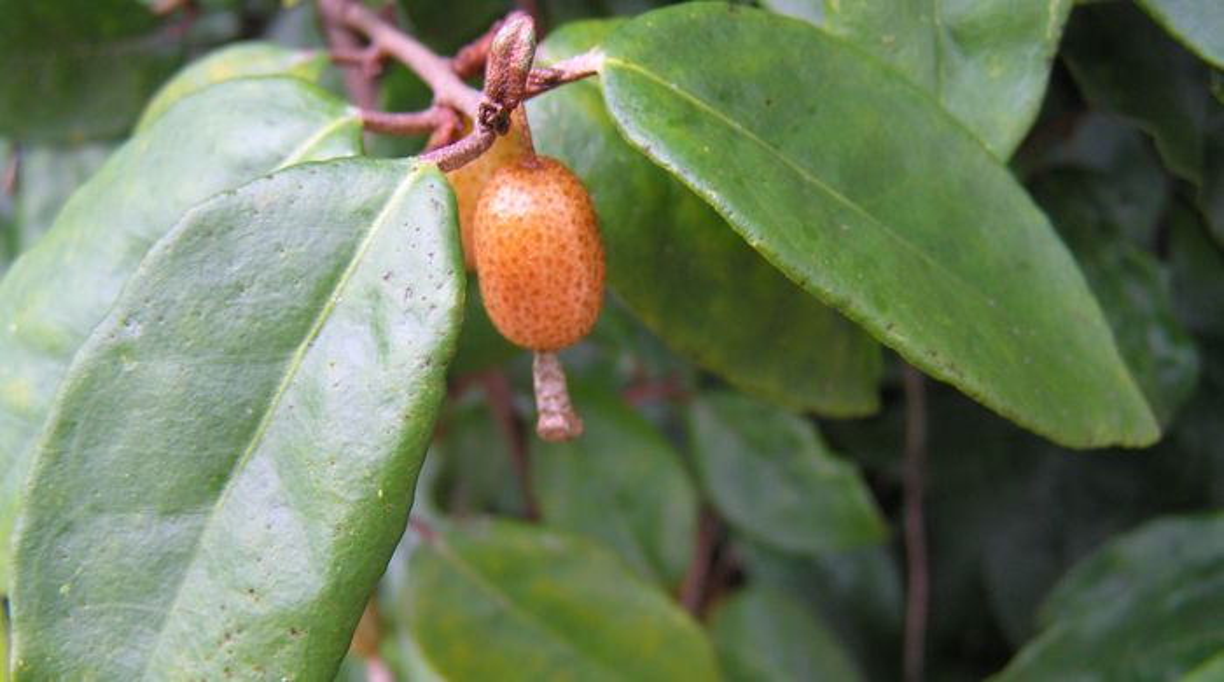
### Depth estimate for the speckled orange fruit @ (x=539, y=254), please. Answer in millimeters. A rough figure will do. Spell it out.
one hundred sixty-five millimetres

### How far back from the lens is the dried calyx tip @ (x=553, y=401) (millimeters)? A rough figure will do. Spell it out.
one hundred seventy-two millimetres

### Depth of the spot at pixel (x=350, y=287) from the viewer (millimeters)? A rough figure will do. Spell it out.
one hundred sixty-two millimetres

### i need the depth for the green leaf @ (x=243, y=434)
Answer in millimeters. A rough figure will do. Spell it out.
one hundred fifty-nine millimetres

### From the camera's point of view, which is nearer: the spot at pixel (x=478, y=555) or the spot at pixel (x=971, y=125)?
the spot at pixel (x=971, y=125)

### What depth does the camera see the spot at pixel (x=69, y=327) at (millimeters)? A rough figure will do. Spell it out.
one hundred seventy-nine millimetres

